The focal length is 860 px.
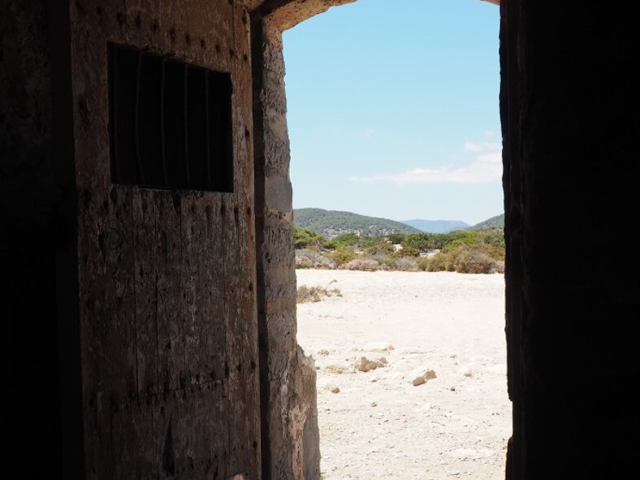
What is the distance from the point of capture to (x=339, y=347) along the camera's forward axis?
8.85 metres

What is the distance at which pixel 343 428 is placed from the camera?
586cm

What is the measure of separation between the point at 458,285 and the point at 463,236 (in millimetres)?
15538

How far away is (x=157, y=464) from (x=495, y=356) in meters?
5.57

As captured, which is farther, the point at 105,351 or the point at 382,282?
the point at 382,282

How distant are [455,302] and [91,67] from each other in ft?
33.8

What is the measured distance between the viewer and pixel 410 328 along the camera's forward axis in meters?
10.1

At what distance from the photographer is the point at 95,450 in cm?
276

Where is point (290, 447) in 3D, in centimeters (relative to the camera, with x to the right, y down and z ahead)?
(-14, 96, 399)

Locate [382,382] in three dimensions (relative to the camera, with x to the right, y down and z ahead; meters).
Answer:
(0.52, 1.18, 7.17)

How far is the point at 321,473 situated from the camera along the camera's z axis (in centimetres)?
497

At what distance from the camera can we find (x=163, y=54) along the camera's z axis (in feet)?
10.2

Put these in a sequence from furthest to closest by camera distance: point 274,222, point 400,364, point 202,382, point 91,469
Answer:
point 400,364 > point 274,222 > point 202,382 > point 91,469

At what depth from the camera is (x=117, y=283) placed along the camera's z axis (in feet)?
9.43

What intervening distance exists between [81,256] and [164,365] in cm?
56

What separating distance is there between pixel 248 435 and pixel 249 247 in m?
0.78

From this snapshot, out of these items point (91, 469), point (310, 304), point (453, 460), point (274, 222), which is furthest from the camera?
point (310, 304)

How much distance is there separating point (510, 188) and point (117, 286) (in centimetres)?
152

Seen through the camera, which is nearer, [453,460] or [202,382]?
[202,382]

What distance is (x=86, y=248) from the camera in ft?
9.05

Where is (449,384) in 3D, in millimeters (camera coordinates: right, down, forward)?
(1056, 1177, 7013)

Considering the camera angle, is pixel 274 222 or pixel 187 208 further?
pixel 274 222

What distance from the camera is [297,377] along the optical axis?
4058mm
